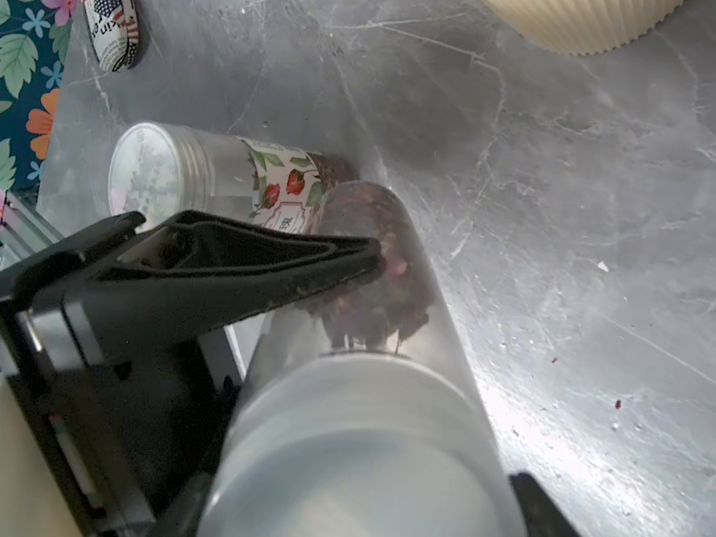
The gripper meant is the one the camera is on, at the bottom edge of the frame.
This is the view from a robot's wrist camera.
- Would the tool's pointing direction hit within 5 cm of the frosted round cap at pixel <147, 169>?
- No.
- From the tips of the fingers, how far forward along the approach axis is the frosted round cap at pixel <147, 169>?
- 177 mm.
